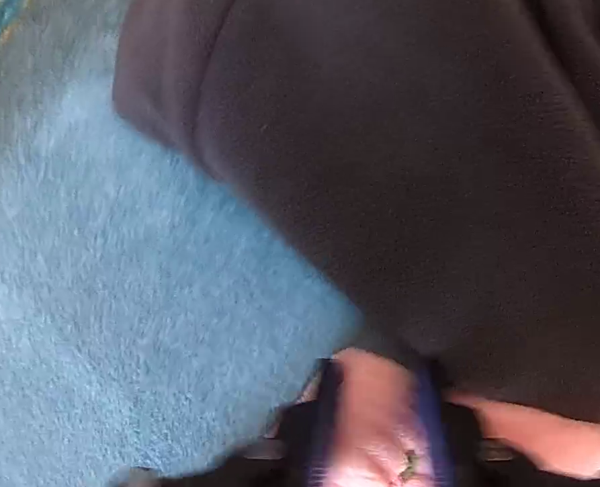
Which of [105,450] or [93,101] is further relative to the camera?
[93,101]

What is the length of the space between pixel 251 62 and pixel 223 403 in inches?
3.86

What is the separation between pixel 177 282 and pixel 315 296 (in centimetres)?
4.5

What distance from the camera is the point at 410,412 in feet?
0.304

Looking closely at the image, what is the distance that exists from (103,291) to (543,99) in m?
0.136

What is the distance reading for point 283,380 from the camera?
0.124 meters

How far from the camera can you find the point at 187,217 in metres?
0.133

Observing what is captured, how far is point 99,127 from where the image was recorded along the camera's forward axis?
5.43 inches

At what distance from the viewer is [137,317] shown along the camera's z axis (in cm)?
12.5

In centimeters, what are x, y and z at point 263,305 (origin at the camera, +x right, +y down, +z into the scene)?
(-1.2, 1.9, 12.8)

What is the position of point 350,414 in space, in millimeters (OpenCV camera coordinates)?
(11, 40, 91)

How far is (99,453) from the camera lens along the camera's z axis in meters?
0.114

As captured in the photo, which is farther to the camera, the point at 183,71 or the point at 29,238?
the point at 29,238

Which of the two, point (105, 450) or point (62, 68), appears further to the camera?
point (62, 68)

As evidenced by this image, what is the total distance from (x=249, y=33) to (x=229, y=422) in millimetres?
111

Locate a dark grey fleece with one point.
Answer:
(466,92)

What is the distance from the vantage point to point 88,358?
12.1 cm

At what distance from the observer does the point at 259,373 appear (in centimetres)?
12.4
